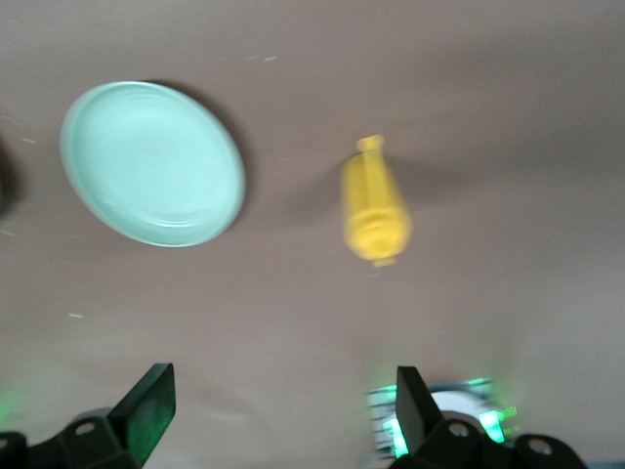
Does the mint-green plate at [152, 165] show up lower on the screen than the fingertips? no
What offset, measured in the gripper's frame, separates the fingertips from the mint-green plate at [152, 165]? left by 177 mm / up by 110 mm / forward by 295 mm
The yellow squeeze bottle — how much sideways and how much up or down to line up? right by 62 mm / up by 45 mm
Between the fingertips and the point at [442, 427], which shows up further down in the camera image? the point at [442, 427]
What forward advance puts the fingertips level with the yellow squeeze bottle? roughly 149 mm
